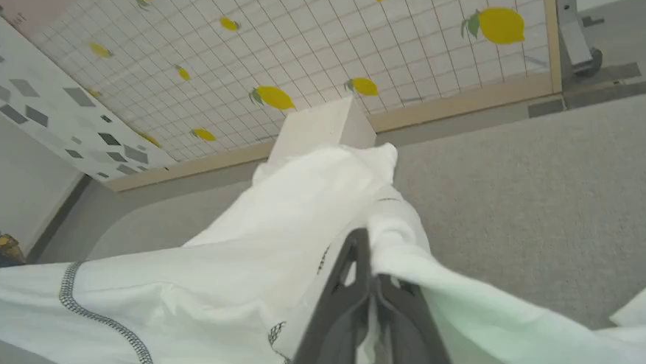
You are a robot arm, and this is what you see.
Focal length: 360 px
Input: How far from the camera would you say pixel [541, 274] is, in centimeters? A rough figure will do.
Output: around 24cm
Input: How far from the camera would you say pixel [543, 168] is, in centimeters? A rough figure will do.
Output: around 29cm
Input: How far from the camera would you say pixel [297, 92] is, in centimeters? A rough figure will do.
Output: around 101cm
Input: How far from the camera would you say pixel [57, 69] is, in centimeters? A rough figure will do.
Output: around 118cm
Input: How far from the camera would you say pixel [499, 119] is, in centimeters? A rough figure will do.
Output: around 83cm
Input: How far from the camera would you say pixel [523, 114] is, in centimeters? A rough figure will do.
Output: around 80cm
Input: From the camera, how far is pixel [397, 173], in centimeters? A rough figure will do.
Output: around 38cm
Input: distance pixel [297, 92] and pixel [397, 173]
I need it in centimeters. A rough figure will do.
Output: around 68cm
